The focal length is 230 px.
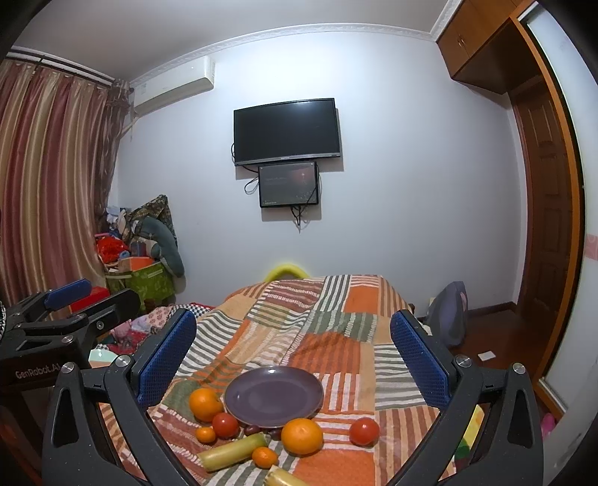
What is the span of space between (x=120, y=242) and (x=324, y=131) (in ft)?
5.673

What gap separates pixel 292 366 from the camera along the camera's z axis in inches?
19.35

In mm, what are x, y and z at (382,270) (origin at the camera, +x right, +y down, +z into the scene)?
(632, 158, 1528)

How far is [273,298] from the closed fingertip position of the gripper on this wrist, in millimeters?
687

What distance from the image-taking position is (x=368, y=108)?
1355 millimetres

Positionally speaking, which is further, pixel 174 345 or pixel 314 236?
pixel 314 236

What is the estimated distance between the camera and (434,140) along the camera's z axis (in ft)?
4.308

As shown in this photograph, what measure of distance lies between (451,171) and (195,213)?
77.11 inches

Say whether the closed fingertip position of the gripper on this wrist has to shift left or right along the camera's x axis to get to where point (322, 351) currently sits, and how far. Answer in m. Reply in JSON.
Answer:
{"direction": "right", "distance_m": 0.075}

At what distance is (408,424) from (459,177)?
66.65 inches

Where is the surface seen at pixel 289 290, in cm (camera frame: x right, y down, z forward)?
(-1.0, 15.6, 84.7)

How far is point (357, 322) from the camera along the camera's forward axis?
63.7cm

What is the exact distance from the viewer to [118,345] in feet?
2.626

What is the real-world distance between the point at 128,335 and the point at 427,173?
80.85 inches

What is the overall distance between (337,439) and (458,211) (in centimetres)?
169.2

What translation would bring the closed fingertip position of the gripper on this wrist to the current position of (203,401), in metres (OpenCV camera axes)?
(-0.155, 0.229, 0.184)

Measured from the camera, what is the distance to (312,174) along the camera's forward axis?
142.2 centimetres

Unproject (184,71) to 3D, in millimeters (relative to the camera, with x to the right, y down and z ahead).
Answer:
(-897, -1462, 1348)

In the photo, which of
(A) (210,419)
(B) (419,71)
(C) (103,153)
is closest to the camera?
(A) (210,419)

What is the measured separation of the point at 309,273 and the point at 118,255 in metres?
1.476

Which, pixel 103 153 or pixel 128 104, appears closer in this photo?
pixel 103 153

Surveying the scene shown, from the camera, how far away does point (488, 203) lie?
130.6 cm

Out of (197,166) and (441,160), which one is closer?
(441,160)

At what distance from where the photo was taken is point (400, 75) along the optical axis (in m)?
1.253

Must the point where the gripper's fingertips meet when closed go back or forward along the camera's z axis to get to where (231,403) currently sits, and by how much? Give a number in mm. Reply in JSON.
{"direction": "forward", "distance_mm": 222}

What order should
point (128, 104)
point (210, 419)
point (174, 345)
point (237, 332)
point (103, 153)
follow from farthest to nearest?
point (128, 104)
point (103, 153)
point (237, 332)
point (210, 419)
point (174, 345)

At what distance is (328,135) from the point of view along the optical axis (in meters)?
1.374
